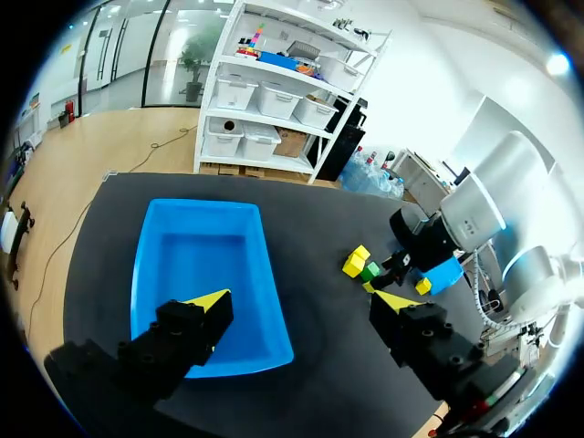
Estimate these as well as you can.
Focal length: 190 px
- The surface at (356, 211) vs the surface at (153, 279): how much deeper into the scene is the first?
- 0.34 m.
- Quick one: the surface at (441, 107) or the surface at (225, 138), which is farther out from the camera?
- The surface at (441, 107).
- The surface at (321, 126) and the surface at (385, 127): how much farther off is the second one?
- 0.61 m.
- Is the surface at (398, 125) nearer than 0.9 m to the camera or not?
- No.
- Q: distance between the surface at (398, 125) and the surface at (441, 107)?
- 0.93 m.
